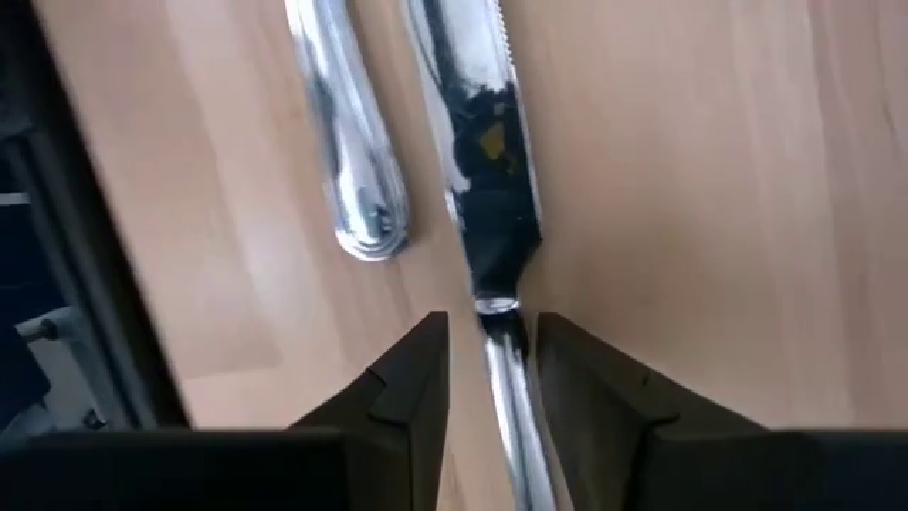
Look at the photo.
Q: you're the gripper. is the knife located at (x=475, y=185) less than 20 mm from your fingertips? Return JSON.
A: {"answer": false}
